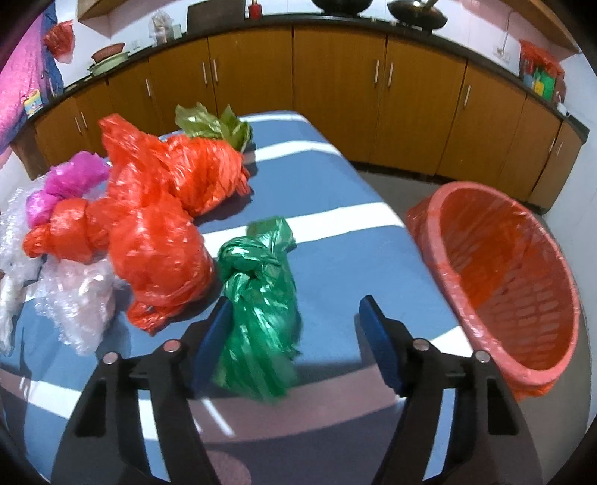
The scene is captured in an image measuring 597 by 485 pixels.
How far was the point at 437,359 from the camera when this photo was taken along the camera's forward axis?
0.211ft

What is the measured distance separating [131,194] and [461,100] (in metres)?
1.18

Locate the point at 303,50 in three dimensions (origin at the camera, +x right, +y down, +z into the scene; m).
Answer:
(0.025, -0.783, 0.685)

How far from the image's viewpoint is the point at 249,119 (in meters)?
0.35

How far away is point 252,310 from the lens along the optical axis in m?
0.11

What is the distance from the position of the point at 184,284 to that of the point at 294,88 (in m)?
0.99

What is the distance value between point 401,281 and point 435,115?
1.03 m

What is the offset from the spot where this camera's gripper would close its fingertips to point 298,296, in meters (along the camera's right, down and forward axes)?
(0.000, -0.002, 0.018)

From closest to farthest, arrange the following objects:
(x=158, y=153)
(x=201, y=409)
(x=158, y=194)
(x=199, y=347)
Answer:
(x=199, y=347)
(x=201, y=409)
(x=158, y=194)
(x=158, y=153)

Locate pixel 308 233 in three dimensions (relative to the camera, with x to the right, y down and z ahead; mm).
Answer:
(9, -8, 183)

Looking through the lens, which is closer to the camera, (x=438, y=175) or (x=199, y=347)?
(x=199, y=347)

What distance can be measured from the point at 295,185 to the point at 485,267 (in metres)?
0.35

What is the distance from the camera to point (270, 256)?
127 mm

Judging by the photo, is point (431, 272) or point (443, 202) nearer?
point (431, 272)

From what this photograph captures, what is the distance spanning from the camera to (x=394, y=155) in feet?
3.27

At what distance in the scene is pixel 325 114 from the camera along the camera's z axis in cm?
90.4

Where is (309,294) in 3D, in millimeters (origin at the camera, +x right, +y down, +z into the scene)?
(8, 33, 148)

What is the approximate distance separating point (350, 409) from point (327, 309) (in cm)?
6.5

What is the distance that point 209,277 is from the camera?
0.13m

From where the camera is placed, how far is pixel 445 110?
0.75 metres

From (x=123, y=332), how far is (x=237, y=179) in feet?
0.49

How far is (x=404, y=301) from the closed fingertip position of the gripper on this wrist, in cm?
7.3

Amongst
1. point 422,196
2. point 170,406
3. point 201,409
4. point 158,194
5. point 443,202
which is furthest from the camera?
point 422,196

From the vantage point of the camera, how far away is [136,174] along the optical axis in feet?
0.38

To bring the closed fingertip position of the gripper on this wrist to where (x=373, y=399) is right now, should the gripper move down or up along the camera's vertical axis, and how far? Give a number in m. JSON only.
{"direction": "down", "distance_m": 0.051}

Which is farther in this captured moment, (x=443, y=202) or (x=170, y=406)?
(x=443, y=202)

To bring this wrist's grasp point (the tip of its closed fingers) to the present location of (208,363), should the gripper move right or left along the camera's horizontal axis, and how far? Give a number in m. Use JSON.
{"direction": "left", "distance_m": 0.036}
